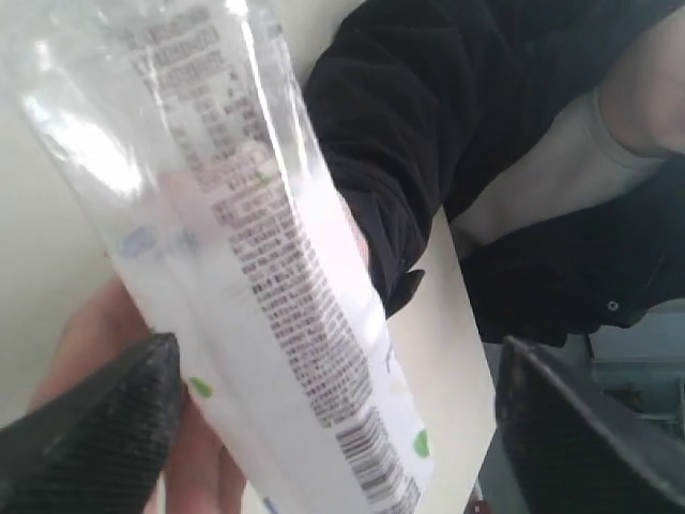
What two moves in the plane normal to the approach direction would put the TCP in line with the bottle located at [269, 301]? Roughly is fine. Answer: 2 cm to the left, then 2 cm up.
distance camera the bottle located at [269, 301]
Roughly is fine. Answer: About 11 cm.
